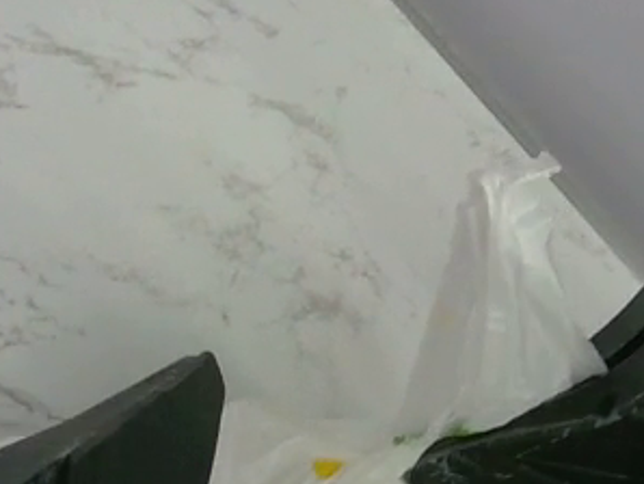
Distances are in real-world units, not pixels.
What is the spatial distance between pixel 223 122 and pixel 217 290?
136mm

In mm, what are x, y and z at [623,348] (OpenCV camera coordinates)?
(89, 32, 241)

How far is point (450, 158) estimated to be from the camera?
0.691 m

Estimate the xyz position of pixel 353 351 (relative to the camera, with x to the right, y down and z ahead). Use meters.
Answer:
(0.022, 0.074, 0.580)

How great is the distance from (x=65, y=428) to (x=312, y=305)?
0.474 meters

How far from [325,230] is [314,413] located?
0.450 feet

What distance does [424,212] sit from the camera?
0.656 meters

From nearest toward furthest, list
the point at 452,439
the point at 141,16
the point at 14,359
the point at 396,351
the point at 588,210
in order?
1. the point at 452,439
2. the point at 14,359
3. the point at 396,351
4. the point at 141,16
5. the point at 588,210

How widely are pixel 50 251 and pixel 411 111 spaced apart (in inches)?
11.99

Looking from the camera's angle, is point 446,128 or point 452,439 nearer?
point 452,439

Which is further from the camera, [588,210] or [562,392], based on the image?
[588,210]

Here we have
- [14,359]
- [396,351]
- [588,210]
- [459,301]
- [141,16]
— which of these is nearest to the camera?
[459,301]

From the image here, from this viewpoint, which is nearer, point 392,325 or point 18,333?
point 18,333

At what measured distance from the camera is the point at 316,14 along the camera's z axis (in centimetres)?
71.6

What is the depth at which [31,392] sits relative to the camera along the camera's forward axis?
507mm

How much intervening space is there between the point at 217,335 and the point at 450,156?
254 mm

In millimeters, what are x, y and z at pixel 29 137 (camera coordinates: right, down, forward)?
(-184, -67, 582)

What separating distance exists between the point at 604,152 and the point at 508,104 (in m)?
0.096

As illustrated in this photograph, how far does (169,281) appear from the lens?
56.4 centimetres

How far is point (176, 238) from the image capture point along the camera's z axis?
0.580 m

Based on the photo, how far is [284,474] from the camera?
0.780ft

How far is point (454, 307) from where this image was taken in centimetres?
23.1

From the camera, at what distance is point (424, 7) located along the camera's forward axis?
0.792m
